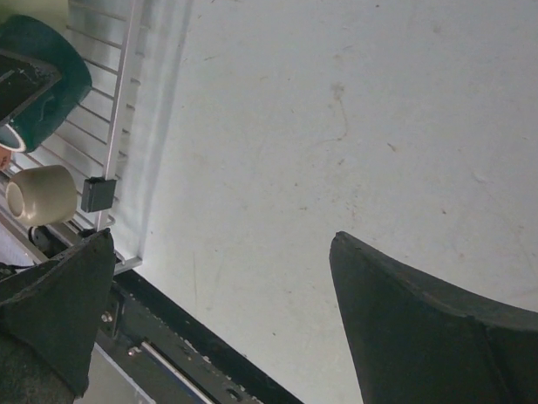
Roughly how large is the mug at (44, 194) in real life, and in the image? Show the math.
Actual size: about 7.1 cm
Opposite edges: (6, 201), (75, 190)
Size in pixels = sqrt((75 - 6)^2 + (201 - 190)^2) = 70 px
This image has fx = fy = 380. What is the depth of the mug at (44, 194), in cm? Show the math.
Distance = focal length * actual size / size in pixels = 380 * 7.1 / 70 = 38.5 cm
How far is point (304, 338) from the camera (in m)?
0.330
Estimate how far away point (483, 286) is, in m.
0.242
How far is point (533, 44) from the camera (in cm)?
20.7
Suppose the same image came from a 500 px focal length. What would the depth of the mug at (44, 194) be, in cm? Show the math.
Distance = focal length * actual size / size in pixels = 500 * 7.1 / 70 = 50.7 cm
